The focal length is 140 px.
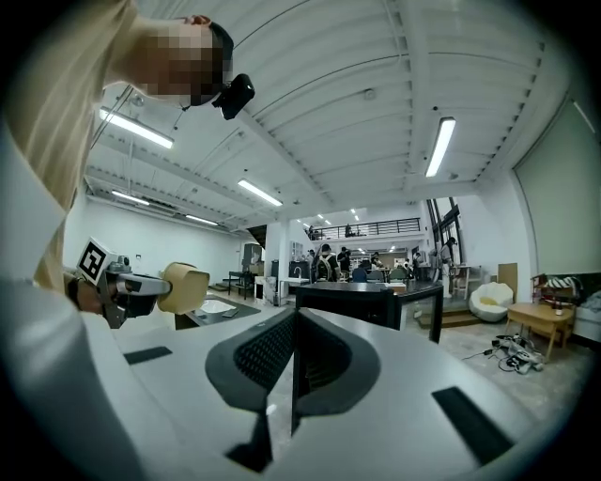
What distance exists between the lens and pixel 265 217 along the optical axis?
561.8 cm

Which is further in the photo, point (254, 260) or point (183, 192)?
point (254, 260)

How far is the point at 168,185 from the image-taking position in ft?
11.348

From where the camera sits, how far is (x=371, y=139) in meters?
2.055

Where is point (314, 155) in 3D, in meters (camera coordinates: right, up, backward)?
(0.298, 1.634, -2.593)

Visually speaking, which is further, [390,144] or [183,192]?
[183,192]

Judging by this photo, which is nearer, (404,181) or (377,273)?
(404,181)

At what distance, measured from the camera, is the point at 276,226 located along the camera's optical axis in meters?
5.615

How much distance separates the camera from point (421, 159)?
7.139 feet

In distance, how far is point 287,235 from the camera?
5.191 m

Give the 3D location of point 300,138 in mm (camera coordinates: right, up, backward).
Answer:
(18, 1728, -2195)

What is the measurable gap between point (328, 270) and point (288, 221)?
2.651 m

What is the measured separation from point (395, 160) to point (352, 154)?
96.3 centimetres

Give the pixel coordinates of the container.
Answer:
(183, 287)

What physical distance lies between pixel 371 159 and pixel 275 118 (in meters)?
1.990

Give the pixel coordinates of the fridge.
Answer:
(368, 302)

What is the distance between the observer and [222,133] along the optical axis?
201.1cm

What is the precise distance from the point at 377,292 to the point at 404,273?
4.632 metres

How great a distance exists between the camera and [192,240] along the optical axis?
5532 mm
